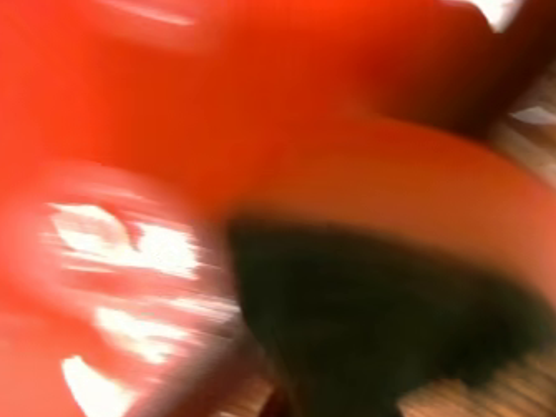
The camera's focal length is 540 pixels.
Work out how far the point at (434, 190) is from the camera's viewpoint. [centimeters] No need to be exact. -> approx. 12 centimeters
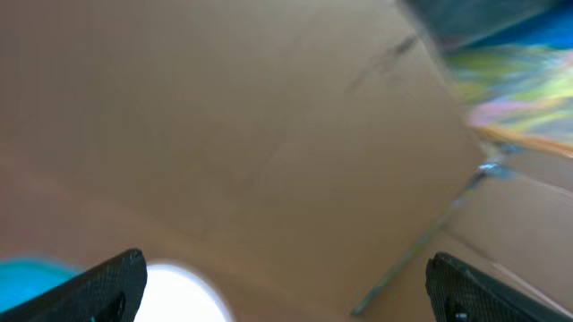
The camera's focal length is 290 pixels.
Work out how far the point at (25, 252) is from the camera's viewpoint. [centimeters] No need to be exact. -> approx. 32 centimeters
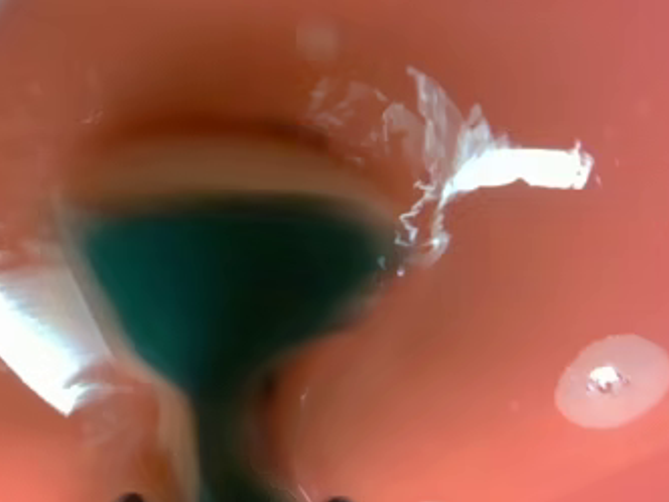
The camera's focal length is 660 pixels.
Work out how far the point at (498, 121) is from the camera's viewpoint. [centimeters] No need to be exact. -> approx. 10 centimeters
